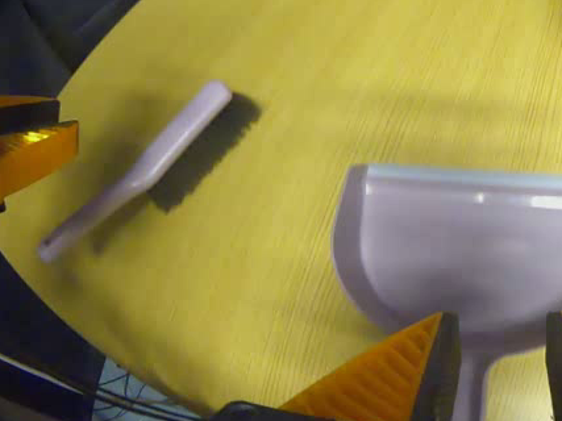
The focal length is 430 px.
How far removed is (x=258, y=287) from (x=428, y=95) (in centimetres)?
27.3

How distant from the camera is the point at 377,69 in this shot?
43.3 cm

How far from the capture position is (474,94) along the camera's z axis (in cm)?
36.8

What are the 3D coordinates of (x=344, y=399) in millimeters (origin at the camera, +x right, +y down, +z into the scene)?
(10, 58, 107)

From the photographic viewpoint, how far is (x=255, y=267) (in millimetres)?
408

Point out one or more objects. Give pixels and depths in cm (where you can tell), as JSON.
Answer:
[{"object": "broom", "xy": [142, 171]}, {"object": "desktop", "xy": [452, 40], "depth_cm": 40.5}, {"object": "lilac dustpan", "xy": [478, 237]}]

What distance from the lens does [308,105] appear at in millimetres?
451

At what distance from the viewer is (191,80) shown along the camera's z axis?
0.564 meters

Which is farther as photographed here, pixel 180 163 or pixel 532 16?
pixel 180 163

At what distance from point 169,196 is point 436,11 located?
0.408 metres

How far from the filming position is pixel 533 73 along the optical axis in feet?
1.138

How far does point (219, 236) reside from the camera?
441 millimetres

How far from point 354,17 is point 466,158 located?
27.4 centimetres

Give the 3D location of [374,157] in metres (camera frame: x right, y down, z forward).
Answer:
(0.089, -0.058, 0.392)

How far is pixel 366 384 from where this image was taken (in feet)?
0.365

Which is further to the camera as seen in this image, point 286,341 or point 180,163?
point 180,163

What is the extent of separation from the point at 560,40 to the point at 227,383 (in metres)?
0.539
